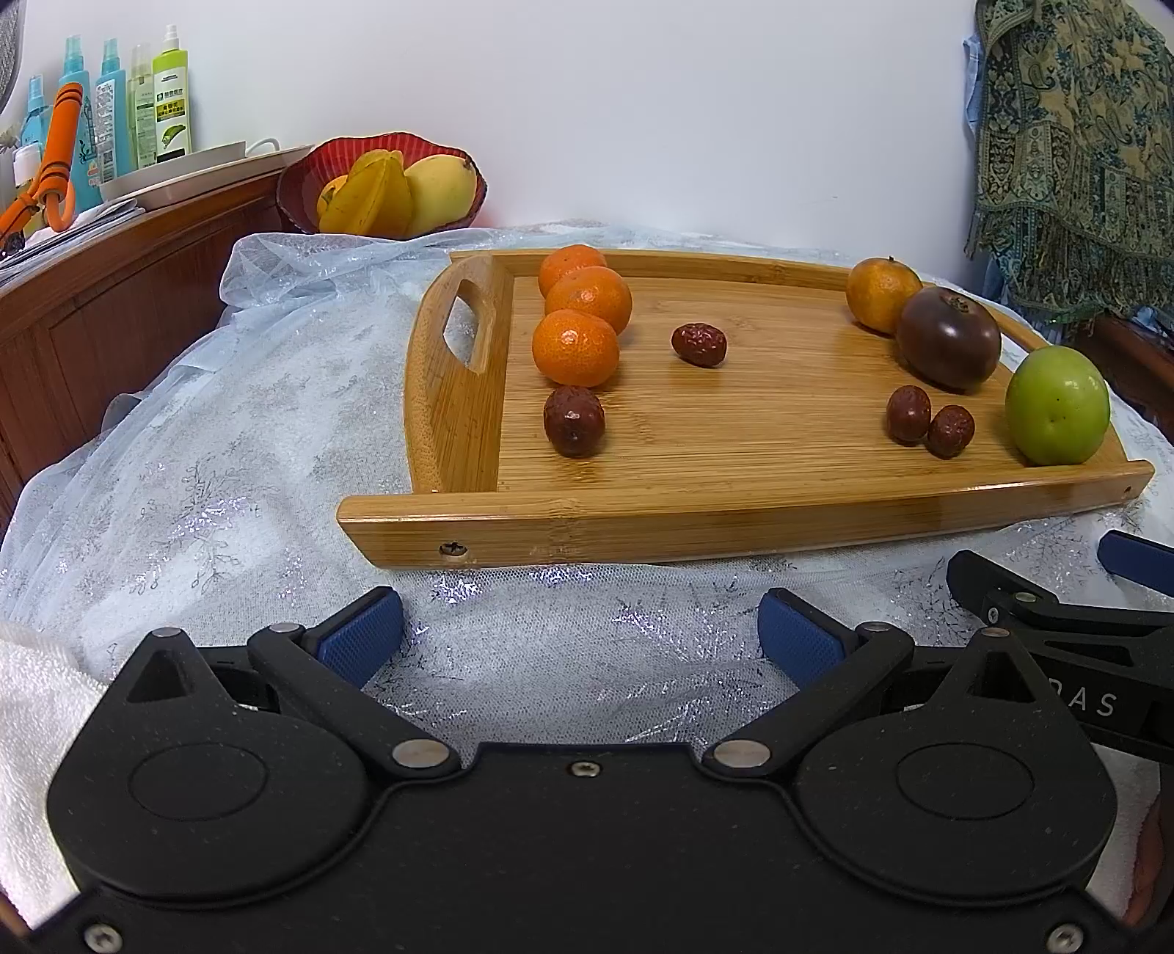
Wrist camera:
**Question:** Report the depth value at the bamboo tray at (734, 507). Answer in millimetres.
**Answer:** 149 millimetres.

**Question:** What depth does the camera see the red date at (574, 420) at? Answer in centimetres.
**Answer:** 18.6 centimetres.

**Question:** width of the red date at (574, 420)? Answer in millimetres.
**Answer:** 21 millimetres.

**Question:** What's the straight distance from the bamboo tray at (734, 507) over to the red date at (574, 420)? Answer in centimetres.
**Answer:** 6.4 centimetres.

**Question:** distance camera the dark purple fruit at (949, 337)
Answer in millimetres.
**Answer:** 235 millimetres.

